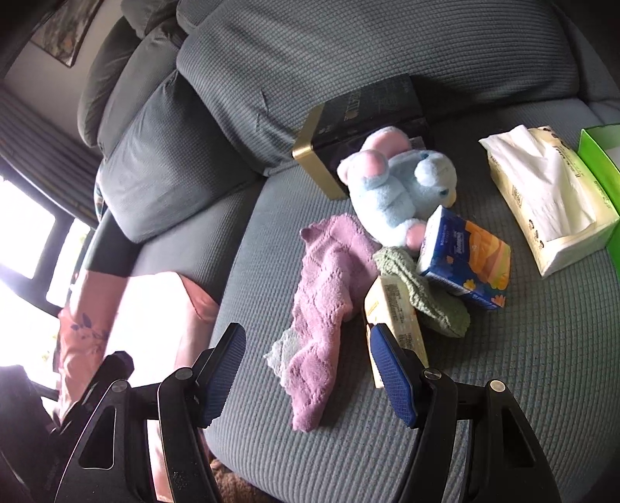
Say the depth of the point at (498, 373). Reply in plain English. It's roughly 12.4 cm from the lens.
depth from camera for the green knitted cloth at (426, 298)
Reply in plain English. I'd estimate 14.4 cm.
distance from camera to the pink pillow at (148, 310)? Reply in plain English. About 50.1 cm.
Distance from camera: which is greater, the point at (321, 262) or the point at (164, 438)? Reply in plain English. The point at (321, 262) is the more distant one.
Give me the range from the camera to the point at (448, 122). Reply in plain English. It's about 25.5 cm away.
Compute the depth of the pink knitted cloth at (328, 294) in camera coordinates. Reply in plain English. 21.8 cm, roughly.
please estimate depth for the point at (236, 298)
Reply in plain English. It's 34.4 cm away.
Give the range difference of the point at (280, 255) relative to the point at (330, 113). Reply in plain English. Something like 7.8 cm.
